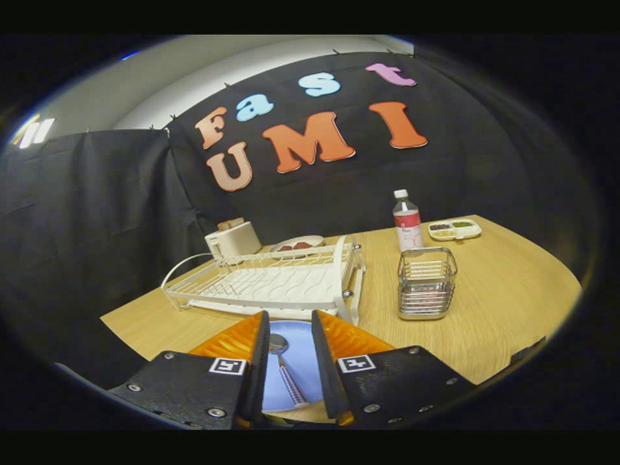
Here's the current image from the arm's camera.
camera distance the white toaster @ [233, 239] minus pixel [175, 324] = 369 mm
the compartment tray @ [454, 228] range from camera = 489 mm
the metal spoon @ [280, 345] z-depth = 217 mm
the white dish rack @ [262, 283] z-depth = 460 mm
lens-to-pixel [389, 183] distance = 731 mm
excess range of the plastic bottle @ [409, 223] relative to the light blue plate @ [307, 361] = 226 mm
3D distance between the plastic bottle @ [409, 223] and the compartment tray @ [454, 228] = 204 mm
